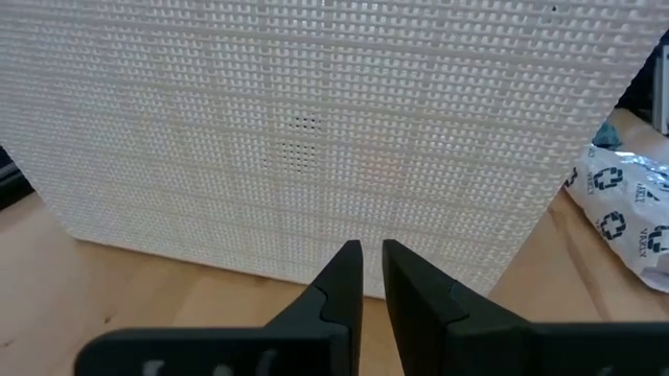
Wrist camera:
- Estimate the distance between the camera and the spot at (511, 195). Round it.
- around 0.16 m
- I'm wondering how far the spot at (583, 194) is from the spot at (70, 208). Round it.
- around 0.43 m
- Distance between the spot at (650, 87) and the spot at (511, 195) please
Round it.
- around 0.60 m
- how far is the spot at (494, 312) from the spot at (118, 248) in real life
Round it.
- around 0.29 m
